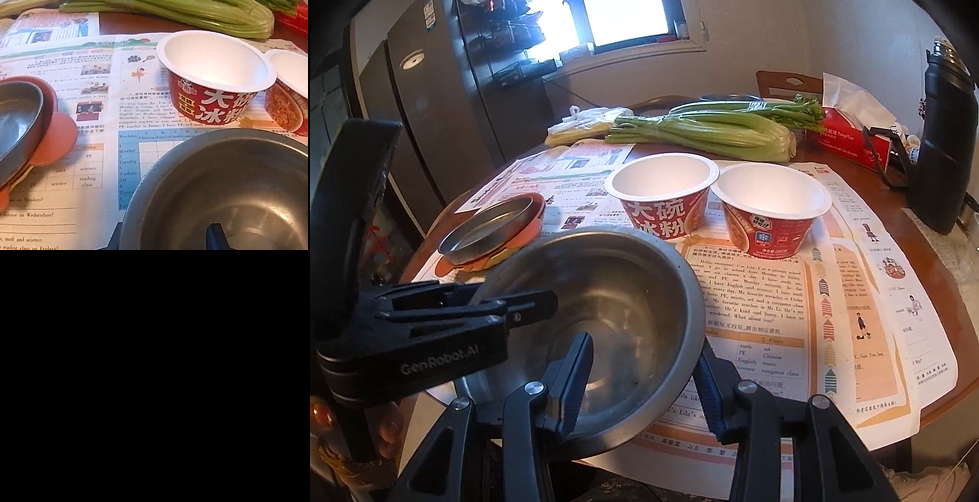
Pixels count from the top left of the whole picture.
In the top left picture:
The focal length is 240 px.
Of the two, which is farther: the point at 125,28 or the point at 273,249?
the point at 125,28

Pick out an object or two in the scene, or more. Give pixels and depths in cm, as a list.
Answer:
- spread newspapers (26, 227): 14.4 cm
- orange plate (58, 129): 16.8 cm

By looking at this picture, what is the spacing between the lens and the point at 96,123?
21.6 cm

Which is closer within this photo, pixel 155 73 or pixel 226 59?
pixel 226 59

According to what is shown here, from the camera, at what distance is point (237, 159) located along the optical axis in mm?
134

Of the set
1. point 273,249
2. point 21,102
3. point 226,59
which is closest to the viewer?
point 273,249

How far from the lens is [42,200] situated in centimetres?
16.0

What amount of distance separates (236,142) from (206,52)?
146 millimetres

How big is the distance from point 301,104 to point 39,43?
35.5 cm

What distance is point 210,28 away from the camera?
0.381 meters

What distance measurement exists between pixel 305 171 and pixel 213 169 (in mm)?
60

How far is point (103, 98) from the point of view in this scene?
241mm

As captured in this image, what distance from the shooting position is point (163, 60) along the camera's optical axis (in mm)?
195

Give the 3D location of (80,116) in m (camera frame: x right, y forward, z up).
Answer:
(-0.068, 0.222, 0.010)

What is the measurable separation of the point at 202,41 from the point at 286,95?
0.101 m

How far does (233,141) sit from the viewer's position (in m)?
0.130

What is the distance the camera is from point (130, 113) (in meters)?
0.226

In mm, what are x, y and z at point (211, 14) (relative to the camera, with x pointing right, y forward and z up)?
(88, 363, 183)
